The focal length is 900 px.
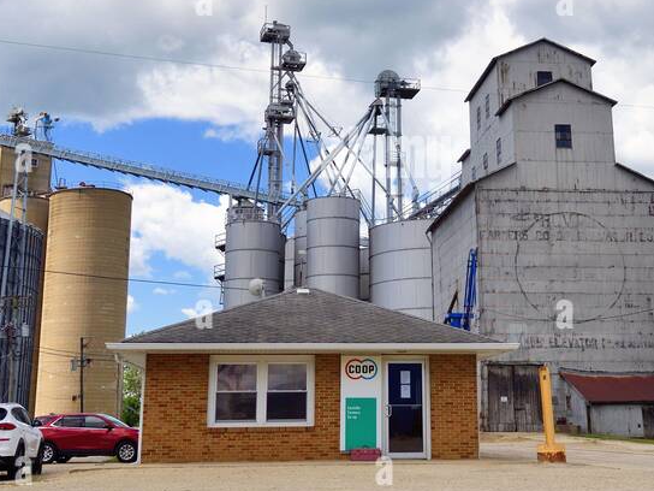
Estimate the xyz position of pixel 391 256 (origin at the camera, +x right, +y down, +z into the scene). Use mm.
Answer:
(4088, 695, 55970)

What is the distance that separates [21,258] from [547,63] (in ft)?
124

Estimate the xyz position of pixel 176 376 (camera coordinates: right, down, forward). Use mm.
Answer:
(-3665, 3188, 22416)

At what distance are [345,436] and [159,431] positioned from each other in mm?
4539

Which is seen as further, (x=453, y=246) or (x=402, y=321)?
(x=453, y=246)

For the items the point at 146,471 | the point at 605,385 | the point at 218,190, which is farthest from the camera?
the point at 218,190

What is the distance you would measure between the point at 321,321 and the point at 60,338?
180ft

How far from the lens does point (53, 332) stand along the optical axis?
245 feet

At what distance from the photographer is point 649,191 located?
4764cm

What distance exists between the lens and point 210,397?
22377 mm

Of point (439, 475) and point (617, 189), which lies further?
point (617, 189)

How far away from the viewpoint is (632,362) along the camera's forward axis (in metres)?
45.6

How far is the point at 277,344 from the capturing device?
22161 mm

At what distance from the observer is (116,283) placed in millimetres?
75408

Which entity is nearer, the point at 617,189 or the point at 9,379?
the point at 617,189

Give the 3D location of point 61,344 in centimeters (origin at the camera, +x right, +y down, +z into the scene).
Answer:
(-2119, 793, 7402)

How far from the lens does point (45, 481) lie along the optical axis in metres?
18.7

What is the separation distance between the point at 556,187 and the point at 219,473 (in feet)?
109

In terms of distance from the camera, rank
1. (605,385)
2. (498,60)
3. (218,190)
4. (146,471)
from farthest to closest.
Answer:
1. (218,190)
2. (498,60)
3. (605,385)
4. (146,471)

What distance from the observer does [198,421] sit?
22.3 m

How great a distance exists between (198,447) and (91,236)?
55.4m

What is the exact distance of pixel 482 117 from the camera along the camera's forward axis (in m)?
55.1

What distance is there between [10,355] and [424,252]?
27.9 metres
